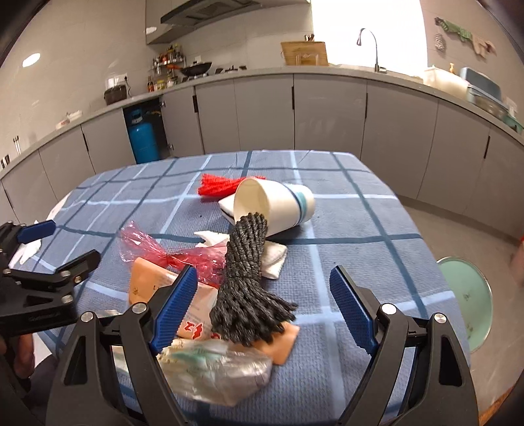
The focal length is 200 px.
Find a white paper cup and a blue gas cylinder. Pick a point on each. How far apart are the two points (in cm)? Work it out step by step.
White paper cup: at (286, 204), depth ≈ 22.0 cm
Blue gas cylinder: at (142, 139), depth ≈ 157.2 cm
Offset across the image ≈ 135.4 cm
Depth offset = 157.2 - 22.0 = 135.2 cm
Straight-line distance = √(offset across the image² + depth offset²) = √(135.4² + 135.2²) = 191.3 cm
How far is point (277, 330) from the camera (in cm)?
11.1
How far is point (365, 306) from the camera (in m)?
0.072
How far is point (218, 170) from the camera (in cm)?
42.5
